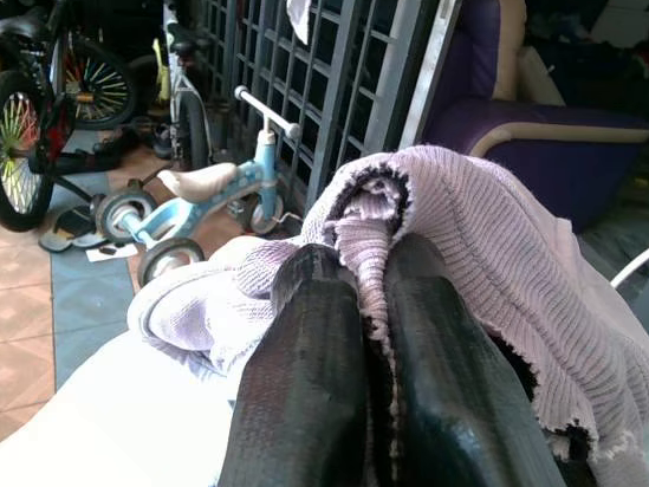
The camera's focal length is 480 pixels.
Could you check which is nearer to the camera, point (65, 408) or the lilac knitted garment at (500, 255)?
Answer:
It looks like the lilac knitted garment at (500, 255) is nearer.
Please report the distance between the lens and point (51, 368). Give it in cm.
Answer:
Roughly 104.6 centimeters.
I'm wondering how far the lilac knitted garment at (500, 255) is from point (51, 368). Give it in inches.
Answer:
Close to 45.9 inches.
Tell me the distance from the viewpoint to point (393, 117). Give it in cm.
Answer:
Looks like 120.0 centimeters.
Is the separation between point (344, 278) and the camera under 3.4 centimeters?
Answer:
Nope
